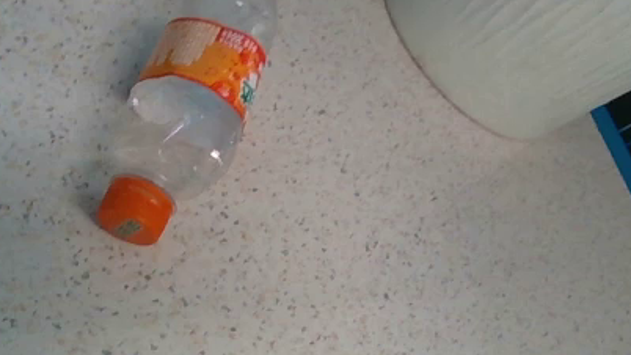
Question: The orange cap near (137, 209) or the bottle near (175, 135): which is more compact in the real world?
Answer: the orange cap

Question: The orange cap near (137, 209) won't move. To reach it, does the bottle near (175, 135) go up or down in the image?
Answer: down

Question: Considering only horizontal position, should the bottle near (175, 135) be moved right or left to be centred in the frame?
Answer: right

